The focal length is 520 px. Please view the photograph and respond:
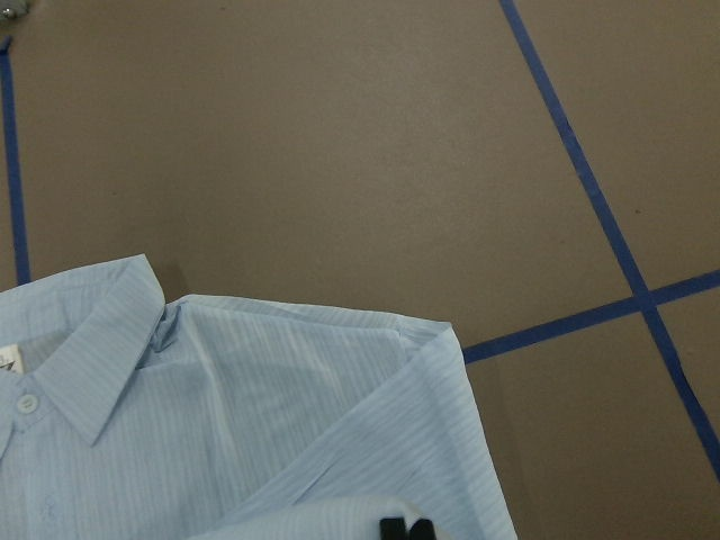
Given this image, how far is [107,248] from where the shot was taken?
0.37m

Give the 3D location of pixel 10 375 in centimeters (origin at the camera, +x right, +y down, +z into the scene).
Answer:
(-23.5, 7.2, 34.8)

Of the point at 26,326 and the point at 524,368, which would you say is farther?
the point at 26,326

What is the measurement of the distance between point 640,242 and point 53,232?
0.41 meters

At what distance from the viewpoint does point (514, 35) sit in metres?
0.39

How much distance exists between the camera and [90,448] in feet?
1.08

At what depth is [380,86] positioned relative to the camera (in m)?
0.39

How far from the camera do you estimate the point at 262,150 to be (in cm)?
38.4

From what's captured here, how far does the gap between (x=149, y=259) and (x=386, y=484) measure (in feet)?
0.72

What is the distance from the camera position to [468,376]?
0.33 metres

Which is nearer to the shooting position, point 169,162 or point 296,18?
point 169,162

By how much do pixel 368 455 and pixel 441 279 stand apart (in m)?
0.12

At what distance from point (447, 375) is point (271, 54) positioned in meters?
0.28

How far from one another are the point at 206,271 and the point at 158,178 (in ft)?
0.28

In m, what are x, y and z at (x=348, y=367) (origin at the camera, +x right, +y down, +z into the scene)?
(-0.008, 0.063, 0.330)

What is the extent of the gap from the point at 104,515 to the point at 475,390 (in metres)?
0.24

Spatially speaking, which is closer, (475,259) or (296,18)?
(475,259)

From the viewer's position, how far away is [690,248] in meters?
0.34

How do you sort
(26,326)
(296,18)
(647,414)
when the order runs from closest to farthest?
(647,414) < (26,326) < (296,18)

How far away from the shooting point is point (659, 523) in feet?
0.96

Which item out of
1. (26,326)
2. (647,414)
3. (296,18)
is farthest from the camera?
(296,18)

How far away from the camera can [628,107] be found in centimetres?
36.8

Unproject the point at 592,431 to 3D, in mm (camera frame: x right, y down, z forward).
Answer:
(137, 97, 309)
